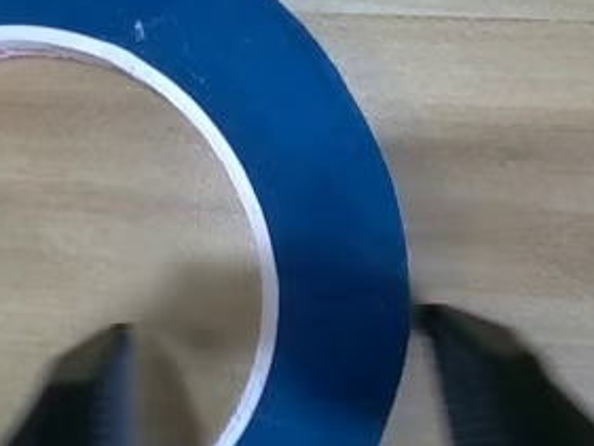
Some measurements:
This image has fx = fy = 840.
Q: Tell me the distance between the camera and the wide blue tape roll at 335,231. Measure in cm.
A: 14.3 centimeters
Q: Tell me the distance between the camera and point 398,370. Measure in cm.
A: 14.3 centimeters
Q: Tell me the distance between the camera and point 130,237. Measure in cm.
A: 15.2 centimeters
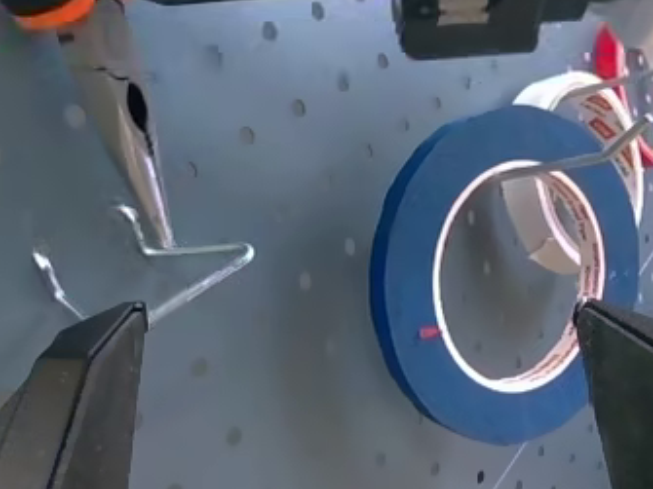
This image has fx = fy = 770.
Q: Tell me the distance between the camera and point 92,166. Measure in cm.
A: 20.5 centimeters
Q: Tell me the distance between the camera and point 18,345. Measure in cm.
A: 18.5 centimeters
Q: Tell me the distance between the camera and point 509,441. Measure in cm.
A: 30.2 centimeters
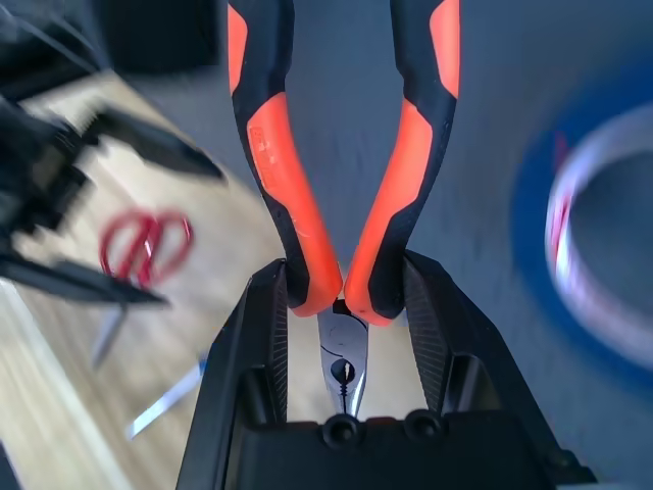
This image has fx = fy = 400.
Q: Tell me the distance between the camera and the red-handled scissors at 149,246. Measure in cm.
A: 39.0 centimeters
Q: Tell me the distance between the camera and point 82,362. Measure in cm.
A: 32.3 centimeters
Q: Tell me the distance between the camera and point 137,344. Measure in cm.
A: 33.5 centimeters
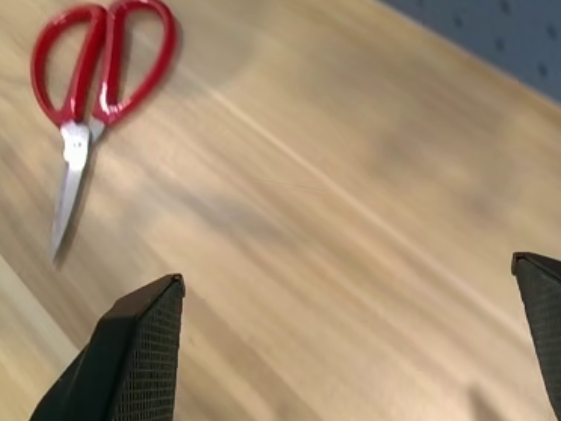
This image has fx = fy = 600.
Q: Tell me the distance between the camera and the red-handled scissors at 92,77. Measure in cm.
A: 34.6 centimeters
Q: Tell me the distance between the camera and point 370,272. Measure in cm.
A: 26.4 centimeters
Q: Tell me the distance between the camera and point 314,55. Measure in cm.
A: 32.1 centimeters
